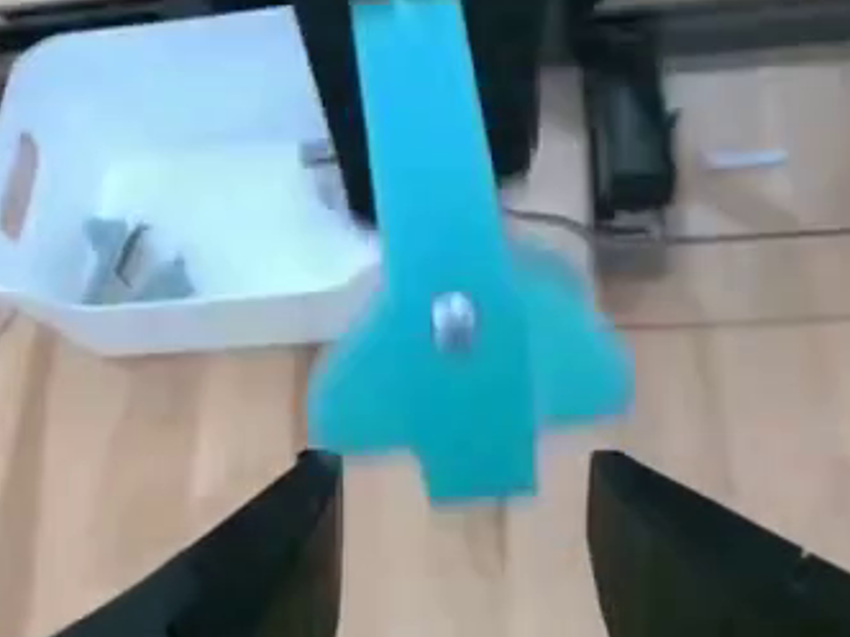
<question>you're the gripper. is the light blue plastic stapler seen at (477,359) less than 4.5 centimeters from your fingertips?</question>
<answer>Yes</answer>
